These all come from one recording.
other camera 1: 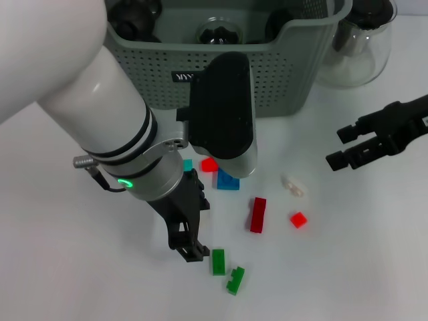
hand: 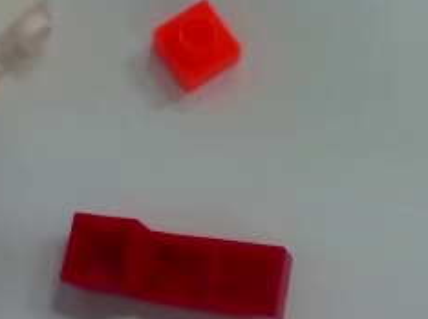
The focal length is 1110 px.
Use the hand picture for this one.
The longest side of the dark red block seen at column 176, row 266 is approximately 5 cm.
